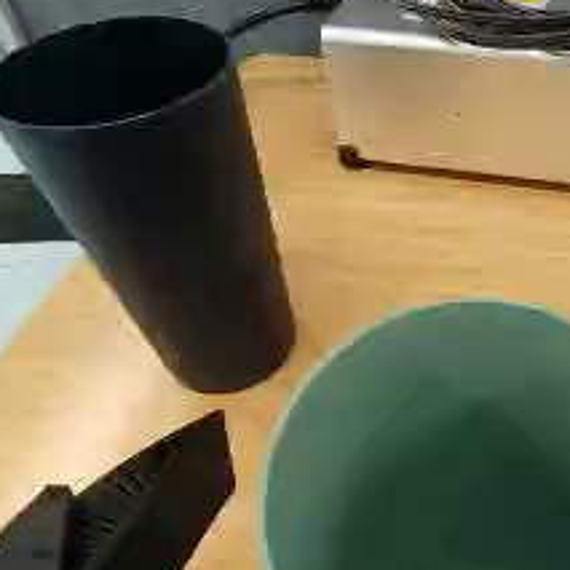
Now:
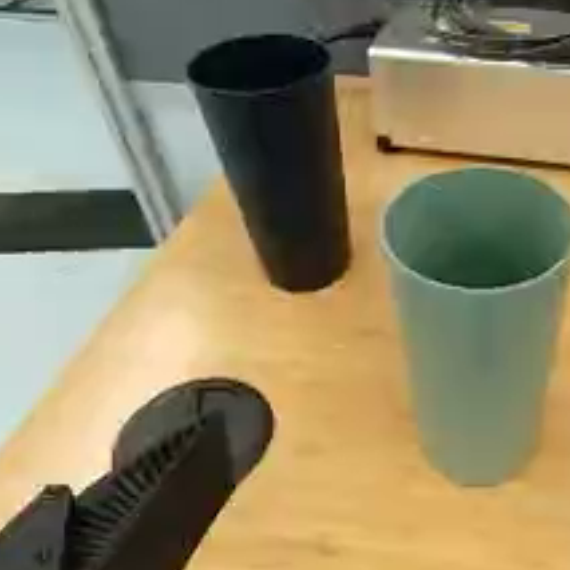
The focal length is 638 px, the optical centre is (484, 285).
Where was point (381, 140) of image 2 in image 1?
[344, 152]
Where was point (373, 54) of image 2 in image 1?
[328, 37]
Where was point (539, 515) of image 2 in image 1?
out of view
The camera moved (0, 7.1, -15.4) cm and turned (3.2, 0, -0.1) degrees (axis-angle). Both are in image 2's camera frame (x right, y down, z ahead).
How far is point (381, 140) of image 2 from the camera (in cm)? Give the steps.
In image 1: (344, 152)
Lens distortion: small
Corrected for the turn = (344, 152) rotated by (-3.2, 0, 0.1) degrees = (346, 189)
Disparity in y = 189 - 140 = 49 px
Pixels from centre = 189 - 285 = -96 px
Depth = (focal length * move down - pixels from centre * move ahead) / disparity = (638 * 7.1 - (-96) * (-15.4)) / 49 = (4529.8 - 1478.4) / 49 = 3051.4 / 49 = 62.3 cm
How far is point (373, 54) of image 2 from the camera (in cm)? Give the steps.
In image 1: (328, 37)
Lens distortion: small
Corrected for the turn = (328, 37) rotated by (-3.2, 0, 0.1) degrees = (331, 77)
Disparity in x = 331 - 373 = -42 px
Pixels from centre = 331 - 484 = -153 px
Depth = (focal length * move right - pixels from centre * move ahead) / disparity = (638 * 0 - (-153) * (-15.4)) / (-42) = (0 - 2356.2) / (-42) = -2356.2 / (-42) = 56.1 cm
